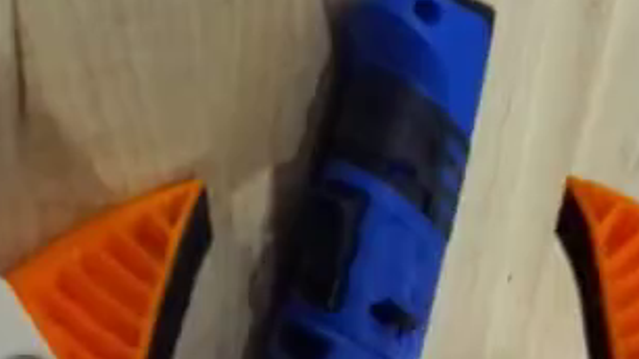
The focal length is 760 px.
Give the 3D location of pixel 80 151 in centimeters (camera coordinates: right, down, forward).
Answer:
(-5.4, -0.6, 17.6)

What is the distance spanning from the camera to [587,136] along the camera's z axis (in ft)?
1.070

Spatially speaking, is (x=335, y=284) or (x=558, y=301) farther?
(x=558, y=301)

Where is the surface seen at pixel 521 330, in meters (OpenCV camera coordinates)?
(0.094, 0.071, 0.353)

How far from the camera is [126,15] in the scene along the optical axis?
0.171 metres

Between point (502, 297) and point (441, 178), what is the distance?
0.485 ft

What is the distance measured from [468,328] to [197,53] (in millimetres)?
188

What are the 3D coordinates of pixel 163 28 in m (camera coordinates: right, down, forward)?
(-0.036, -0.035, 0.178)

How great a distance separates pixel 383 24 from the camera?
0.625ft

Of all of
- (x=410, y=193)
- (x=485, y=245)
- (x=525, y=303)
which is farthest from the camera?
(x=525, y=303)

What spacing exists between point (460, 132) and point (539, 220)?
5.50 inches

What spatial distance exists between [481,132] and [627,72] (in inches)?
3.82

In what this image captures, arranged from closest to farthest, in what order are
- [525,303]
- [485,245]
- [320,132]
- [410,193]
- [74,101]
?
[74,101], [410,193], [320,132], [485,245], [525,303]

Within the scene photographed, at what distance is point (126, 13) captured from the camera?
17.1 cm

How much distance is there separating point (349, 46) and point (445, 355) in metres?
0.164

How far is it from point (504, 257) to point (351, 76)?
5.90 inches

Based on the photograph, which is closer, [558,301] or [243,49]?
[243,49]

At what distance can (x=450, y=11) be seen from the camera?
0.624ft

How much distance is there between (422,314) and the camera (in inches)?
8.52

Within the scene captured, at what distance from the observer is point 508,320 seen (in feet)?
1.121

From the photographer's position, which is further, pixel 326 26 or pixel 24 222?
pixel 326 26

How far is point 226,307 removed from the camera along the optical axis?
225 millimetres

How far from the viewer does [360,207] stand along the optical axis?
0.633 ft
